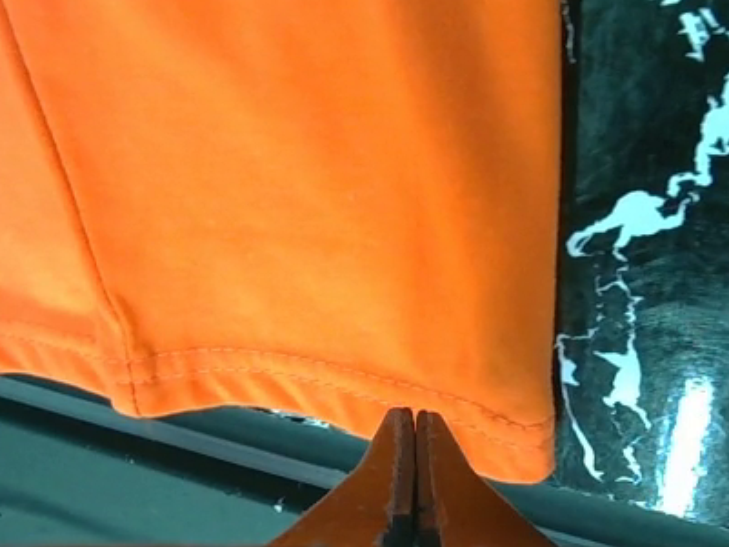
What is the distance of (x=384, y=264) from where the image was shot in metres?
0.15

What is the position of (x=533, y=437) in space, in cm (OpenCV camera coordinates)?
(3.8, 3.7, 15.7)

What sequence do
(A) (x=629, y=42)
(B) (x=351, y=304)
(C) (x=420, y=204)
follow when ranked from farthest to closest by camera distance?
(B) (x=351, y=304)
(C) (x=420, y=204)
(A) (x=629, y=42)

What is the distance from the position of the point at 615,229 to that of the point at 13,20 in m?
0.13

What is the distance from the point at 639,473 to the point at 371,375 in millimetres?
68

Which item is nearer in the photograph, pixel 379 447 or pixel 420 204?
pixel 379 447

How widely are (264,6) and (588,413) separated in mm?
109

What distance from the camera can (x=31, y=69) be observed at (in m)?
0.17

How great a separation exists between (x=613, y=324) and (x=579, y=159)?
37 mm

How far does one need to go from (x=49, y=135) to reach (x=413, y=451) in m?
0.12

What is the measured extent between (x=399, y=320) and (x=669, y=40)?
0.08 m

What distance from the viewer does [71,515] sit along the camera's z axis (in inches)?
12.01

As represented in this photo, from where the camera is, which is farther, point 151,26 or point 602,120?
point 151,26

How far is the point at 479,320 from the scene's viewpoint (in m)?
0.15

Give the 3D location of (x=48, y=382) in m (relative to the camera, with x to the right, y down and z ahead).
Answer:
(-0.115, 0.040, 0.267)

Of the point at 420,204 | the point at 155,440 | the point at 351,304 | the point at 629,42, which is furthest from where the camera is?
the point at 155,440

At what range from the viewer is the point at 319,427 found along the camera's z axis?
21.4 centimetres

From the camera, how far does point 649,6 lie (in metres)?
0.11

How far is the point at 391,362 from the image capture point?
0.17m

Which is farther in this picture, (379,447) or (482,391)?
(482,391)

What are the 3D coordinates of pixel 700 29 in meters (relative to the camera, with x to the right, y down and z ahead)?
(0.053, -0.038, 0.110)

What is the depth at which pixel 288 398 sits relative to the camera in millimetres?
186

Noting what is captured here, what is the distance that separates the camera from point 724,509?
155mm
